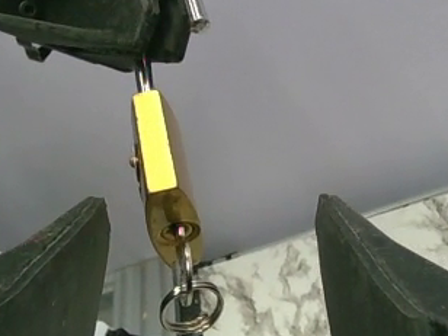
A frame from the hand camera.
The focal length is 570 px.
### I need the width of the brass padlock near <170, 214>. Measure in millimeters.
11 millimeters

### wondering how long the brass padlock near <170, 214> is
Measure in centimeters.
3.9 centimeters

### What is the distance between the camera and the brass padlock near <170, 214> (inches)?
5.1 inches

